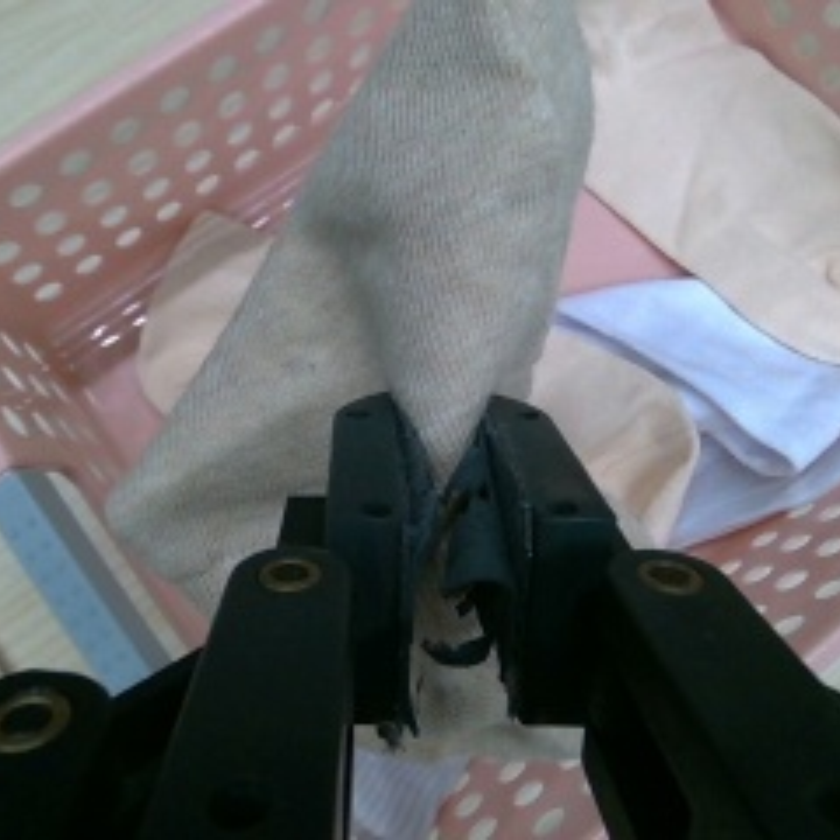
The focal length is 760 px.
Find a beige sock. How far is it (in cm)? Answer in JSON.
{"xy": [733, 166], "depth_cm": 26.8}
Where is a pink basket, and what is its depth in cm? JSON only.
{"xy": [19, 260], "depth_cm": 21.1}
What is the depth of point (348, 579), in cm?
7.1
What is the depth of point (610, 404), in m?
0.231
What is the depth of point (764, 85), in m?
0.270
